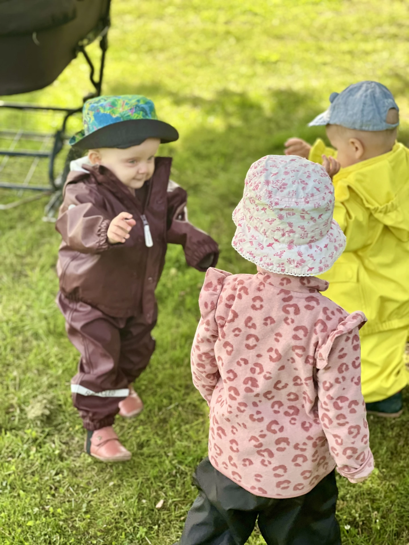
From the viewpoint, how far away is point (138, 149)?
229 cm

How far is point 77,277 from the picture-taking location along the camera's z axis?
2336 millimetres

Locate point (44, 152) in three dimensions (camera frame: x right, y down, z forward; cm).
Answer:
(-112, -84, 441)

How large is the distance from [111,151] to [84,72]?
4349 mm

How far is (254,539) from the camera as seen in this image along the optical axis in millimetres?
2178

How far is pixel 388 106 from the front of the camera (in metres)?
2.37

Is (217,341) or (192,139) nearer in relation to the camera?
(217,341)

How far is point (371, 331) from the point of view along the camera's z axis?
260 cm

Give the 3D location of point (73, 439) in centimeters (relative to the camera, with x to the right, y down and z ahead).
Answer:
(-55, 70, 264)

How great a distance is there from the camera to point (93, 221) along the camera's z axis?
2.13m

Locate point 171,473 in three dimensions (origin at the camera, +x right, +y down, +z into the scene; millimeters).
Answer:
(-130, 794, 2490)

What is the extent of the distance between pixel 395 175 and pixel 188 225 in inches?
32.3

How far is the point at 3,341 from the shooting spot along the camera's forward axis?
310 centimetres

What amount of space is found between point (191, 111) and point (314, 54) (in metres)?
2.05

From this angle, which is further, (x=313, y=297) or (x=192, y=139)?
(x=192, y=139)

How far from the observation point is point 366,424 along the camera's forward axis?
152 centimetres

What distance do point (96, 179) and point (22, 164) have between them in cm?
266

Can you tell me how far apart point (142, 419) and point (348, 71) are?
4.82 meters

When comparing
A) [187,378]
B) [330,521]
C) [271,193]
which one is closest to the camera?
[271,193]

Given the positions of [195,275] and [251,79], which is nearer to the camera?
[195,275]

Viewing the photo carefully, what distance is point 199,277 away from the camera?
3.61 meters

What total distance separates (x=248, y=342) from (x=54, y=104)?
4.53 metres

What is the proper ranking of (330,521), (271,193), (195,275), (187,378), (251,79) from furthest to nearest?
(251,79) > (195,275) > (187,378) > (330,521) > (271,193)
